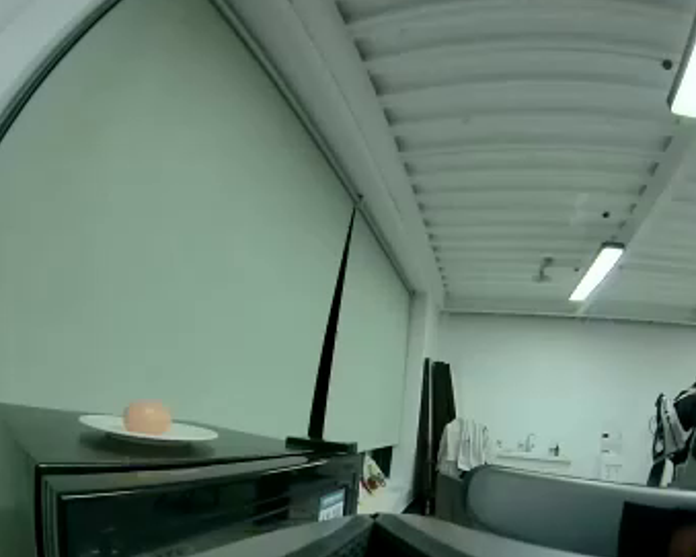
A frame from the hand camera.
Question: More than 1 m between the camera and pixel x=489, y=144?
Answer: yes

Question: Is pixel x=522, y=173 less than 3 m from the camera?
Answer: yes

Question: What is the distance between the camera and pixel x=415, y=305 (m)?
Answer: 3.67 m

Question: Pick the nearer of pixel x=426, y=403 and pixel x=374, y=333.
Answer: pixel x=374, y=333

